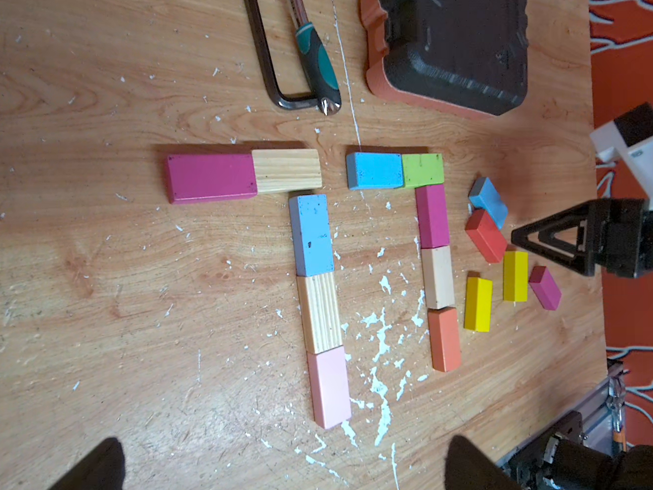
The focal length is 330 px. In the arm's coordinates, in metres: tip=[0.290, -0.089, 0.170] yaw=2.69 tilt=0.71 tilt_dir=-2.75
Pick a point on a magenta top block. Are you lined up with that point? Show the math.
Magenta top block: pixel (211, 178)
Where the gripper would land if lowered straight down: (172, 353)
Error right in the picture ≈ 0.021 m
Error up in the picture ≈ 0.111 m
Picture right, in the arm's axes = (cos(yaw), sin(yaw)) = (cos(2.69), sin(2.69)) = (-0.900, 0.436)
Picture up, in the arm's axes = (-sin(yaw), cos(yaw)) = (-0.436, -0.900)
Move = error right × picture right + error up × picture up = 0.021 × (-0.900, 0.436) + 0.111 × (-0.436, -0.900) = (-0.067, -0.091) m
Target = tip + move = (0.290, -0.089) + (-0.067, -0.091) = (0.223, -0.180) m
Length of the move = √((-0.067)² + (-0.091)²) = 0.113 m
Lined up (within 0.02 m)? 0.113 ≥ 0.02, so no
